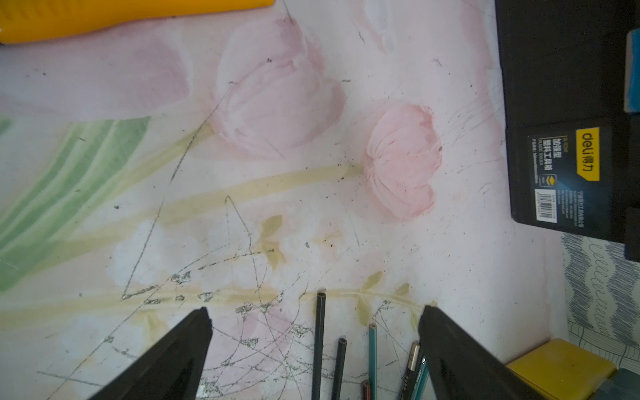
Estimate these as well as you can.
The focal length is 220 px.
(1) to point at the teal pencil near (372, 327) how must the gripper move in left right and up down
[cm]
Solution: About 5.4 centimetres right and 11.5 centimetres down.
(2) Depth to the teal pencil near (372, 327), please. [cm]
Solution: Roughly 21.5 centimetres from the viewpoint.
